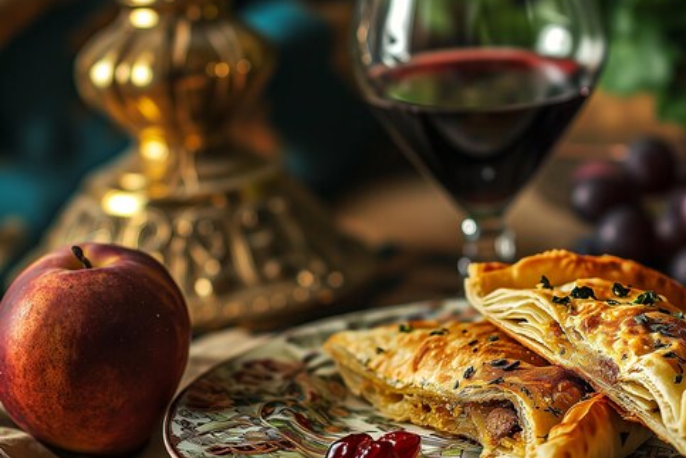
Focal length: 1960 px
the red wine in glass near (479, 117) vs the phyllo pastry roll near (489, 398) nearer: The phyllo pastry roll
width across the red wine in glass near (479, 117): 7.6cm
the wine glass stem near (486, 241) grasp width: 1.8cm
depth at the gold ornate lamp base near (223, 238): 84.4cm
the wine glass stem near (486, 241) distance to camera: 77.0cm
